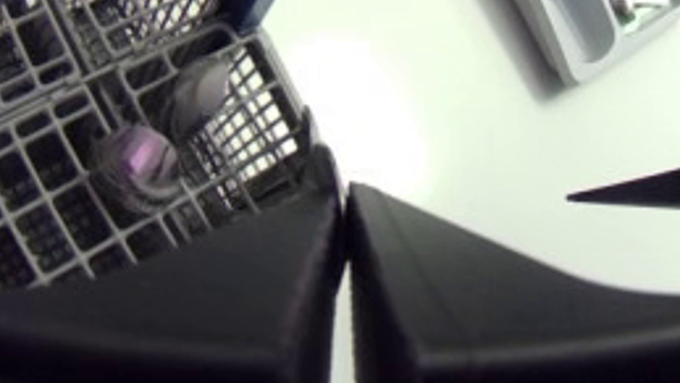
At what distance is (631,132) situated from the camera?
0.49 meters

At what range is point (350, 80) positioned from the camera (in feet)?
1.21

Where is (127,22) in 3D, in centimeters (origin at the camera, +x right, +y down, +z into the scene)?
(-7.4, -5.6, 18.9)

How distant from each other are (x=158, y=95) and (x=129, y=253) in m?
0.05

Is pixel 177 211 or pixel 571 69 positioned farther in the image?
pixel 571 69

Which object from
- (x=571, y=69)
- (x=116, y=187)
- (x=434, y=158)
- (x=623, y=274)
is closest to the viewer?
(x=116, y=187)

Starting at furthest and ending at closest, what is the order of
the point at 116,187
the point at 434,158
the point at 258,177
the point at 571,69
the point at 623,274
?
1. the point at 623,274
2. the point at 571,69
3. the point at 434,158
4. the point at 258,177
5. the point at 116,187

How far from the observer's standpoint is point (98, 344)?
4.1 cm

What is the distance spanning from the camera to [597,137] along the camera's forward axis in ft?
1.51

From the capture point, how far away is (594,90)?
47.2 centimetres

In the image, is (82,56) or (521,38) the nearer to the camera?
(82,56)

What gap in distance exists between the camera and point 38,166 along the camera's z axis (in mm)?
175

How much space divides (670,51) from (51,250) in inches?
23.63

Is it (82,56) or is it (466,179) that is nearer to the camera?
(82,56)

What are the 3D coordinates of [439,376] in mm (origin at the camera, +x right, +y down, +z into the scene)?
(7, 14, 41)

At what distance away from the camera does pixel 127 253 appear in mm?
178

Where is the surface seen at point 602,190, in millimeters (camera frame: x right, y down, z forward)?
(127, 4, 272)

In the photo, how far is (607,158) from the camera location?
464mm

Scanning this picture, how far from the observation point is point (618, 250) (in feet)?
1.47

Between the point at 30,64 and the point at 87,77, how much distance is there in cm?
2.1

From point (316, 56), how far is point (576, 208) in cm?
23.3

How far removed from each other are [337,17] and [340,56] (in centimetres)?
2.8

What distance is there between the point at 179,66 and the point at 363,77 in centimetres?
18.9
